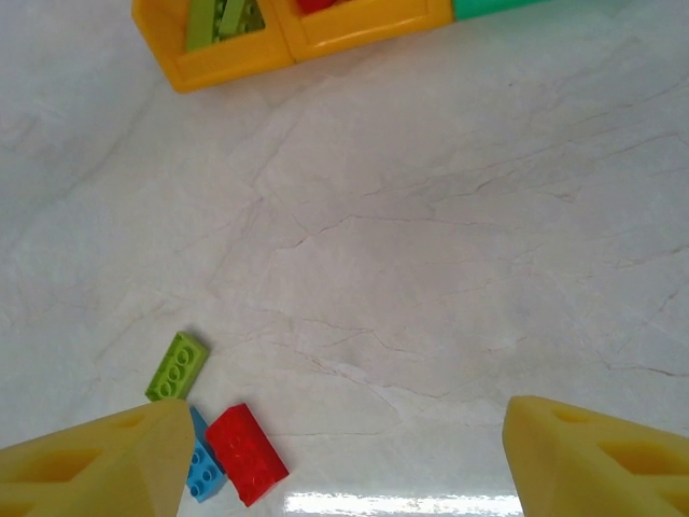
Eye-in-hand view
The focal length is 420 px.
Q1. A caption banner slides in from one edge of the photo. From which edge, bottom or top, must it come to cover the loose blue brick at (202, 470) before the loose lime green brick at (178, 367)?
A1. Bottom.

Q2. To push the loose lime green brick at (178, 367) off the farther of the photo's left and right edges, which side of it do I poke, left or right?
A2. Left.

Q3. With y growing downward, would a filter keeping objects whose y is greater than the y of the loose red brick at (249, 456) keep the loose lime green brick at (178, 367)?
A3. No.

